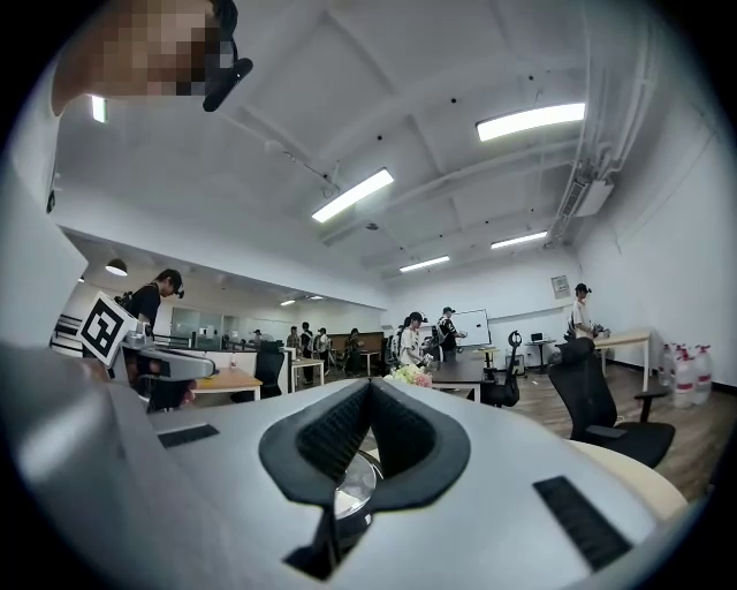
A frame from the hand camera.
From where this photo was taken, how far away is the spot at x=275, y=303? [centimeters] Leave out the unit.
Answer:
542.1
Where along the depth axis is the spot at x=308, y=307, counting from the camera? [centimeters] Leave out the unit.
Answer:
602.2
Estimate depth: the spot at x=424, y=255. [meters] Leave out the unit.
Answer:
4.740
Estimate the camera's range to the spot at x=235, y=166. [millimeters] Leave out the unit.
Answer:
2058
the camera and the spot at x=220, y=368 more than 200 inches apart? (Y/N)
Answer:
N
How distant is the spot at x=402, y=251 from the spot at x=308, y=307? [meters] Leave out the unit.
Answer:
3.785
